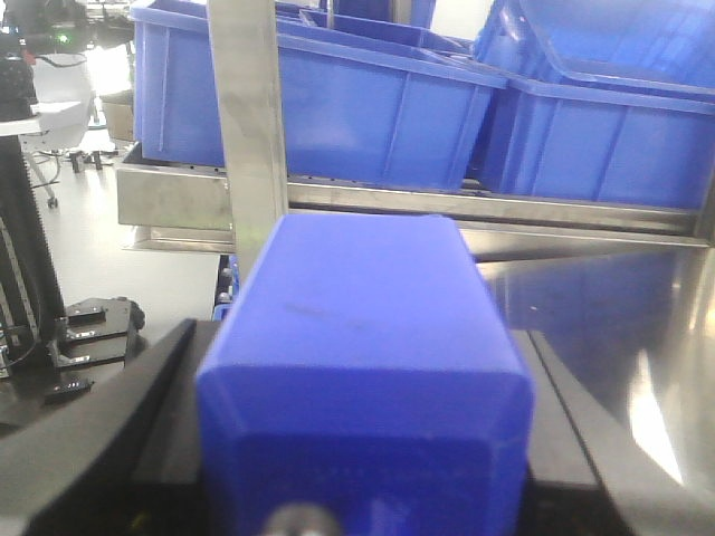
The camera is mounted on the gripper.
> Looking at this photo, what's the depth of the similar blue block seen at (358,369)? Use a full sentence.
The picture puts the similar blue block seen at (358,369) at a depth of 0.067 m.
> Looking at this photo, what's the depth of the surface at (378,117)? Use a full sentence.
The picture puts the surface at (378,117) at a depth of 0.699 m.
> Looking at this photo, what's the depth of the surface at (155,308)? Use a full sentence.
The picture puts the surface at (155,308) at a depth of 1.771 m.
> Looking at this photo, what's the depth of the surface at (279,141)? Use a full sentence.
The picture puts the surface at (279,141) at a depth of 0.551 m.
> Looking at this photo, what's the depth of the surface at (431,511)? Use a full sentence.
The picture puts the surface at (431,511) at a depth of 0.070 m.
> Looking at this photo, what's the depth of the surface at (523,394)? Use a full sentence.
The picture puts the surface at (523,394) at a depth of 0.066 m.
